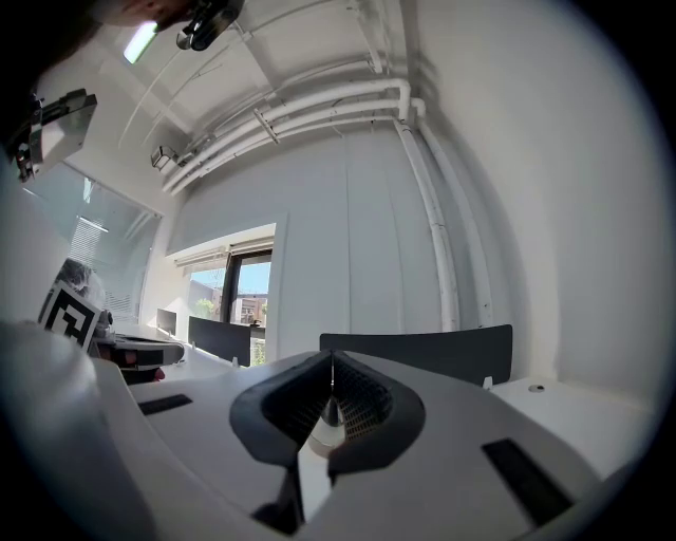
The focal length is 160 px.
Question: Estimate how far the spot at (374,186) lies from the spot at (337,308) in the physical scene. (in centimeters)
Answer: About 86.5 centimeters.

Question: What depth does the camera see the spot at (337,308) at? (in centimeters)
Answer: It's about 90.3 centimeters away.

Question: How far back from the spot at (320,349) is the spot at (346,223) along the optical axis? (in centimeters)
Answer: Close to 38.6 centimeters.

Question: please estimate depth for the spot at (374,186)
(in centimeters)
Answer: Looks like 103.9 centimeters.

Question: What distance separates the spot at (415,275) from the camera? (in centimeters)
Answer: 84.1 centimeters, roughly.

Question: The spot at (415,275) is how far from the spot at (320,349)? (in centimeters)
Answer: 62.9 centimeters or so.

